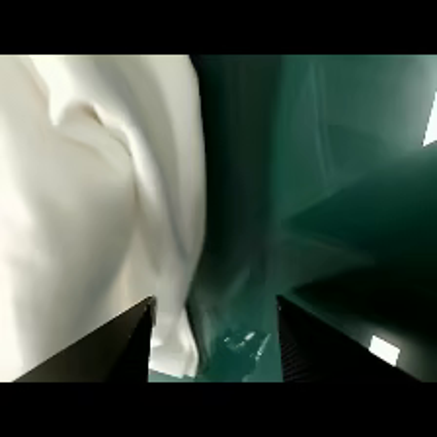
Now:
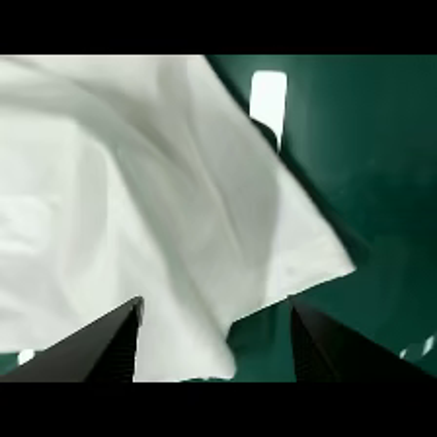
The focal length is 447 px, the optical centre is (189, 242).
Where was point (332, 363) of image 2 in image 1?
on the gripper
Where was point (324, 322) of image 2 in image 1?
on the gripper
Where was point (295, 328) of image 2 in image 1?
on the gripper
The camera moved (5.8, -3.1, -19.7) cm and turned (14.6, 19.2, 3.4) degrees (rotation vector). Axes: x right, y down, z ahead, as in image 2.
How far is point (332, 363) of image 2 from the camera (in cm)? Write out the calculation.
In image 1: it moves with the camera, so can't triangulate
Depth by eye ~ 12.1 cm
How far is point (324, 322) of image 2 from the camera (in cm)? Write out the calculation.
In image 1: it moves with the camera, so can't triangulate
Depth by eye ~ 13.8 cm
